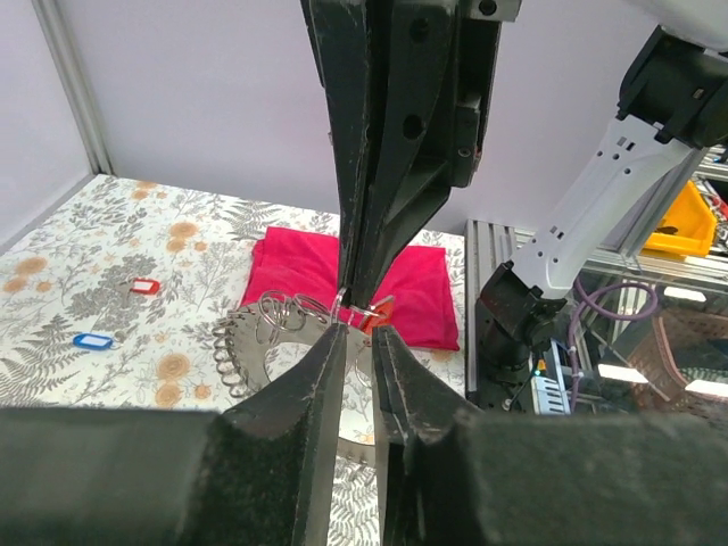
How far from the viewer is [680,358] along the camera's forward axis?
0.650m

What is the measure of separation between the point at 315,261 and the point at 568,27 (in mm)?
494

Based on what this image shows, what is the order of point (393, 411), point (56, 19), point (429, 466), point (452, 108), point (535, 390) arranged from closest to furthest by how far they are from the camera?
point (429, 466)
point (393, 411)
point (452, 108)
point (535, 390)
point (56, 19)

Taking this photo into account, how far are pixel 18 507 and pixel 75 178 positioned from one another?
982mm

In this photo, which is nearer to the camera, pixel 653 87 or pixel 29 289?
pixel 653 87

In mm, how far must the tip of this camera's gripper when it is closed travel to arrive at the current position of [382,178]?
64

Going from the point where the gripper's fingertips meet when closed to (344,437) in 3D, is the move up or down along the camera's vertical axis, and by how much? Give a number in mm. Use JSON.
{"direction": "down", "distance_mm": 163}

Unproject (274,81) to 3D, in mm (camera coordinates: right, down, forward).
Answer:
(-152, -326, 727)

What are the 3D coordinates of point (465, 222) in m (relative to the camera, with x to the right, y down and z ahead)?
(0.191, -0.109, 0.855)

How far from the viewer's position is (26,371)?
0.525 m

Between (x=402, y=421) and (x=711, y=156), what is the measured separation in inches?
57.46

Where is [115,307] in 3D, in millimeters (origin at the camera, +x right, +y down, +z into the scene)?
(-349, 40, 610)

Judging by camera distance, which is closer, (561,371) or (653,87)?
(653,87)

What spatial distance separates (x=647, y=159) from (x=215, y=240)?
60.8cm

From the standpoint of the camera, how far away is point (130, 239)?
0.713 meters

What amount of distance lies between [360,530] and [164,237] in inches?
21.32

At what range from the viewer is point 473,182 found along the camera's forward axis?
0.799 metres

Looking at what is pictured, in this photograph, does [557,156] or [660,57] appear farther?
[557,156]

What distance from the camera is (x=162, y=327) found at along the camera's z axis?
0.593 metres

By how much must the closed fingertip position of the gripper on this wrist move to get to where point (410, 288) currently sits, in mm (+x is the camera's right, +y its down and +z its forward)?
(69, -4, 526)

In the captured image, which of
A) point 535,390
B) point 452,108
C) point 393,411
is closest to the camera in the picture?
point 393,411

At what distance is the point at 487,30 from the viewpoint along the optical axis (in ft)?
0.523

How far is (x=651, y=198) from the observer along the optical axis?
747mm

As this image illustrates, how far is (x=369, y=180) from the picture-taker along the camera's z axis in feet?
0.589

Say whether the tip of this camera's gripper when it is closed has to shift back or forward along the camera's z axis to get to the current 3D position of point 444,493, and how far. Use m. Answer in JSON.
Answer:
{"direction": "back", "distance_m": 0.105}

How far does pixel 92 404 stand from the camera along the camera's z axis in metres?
0.503

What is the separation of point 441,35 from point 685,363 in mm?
700
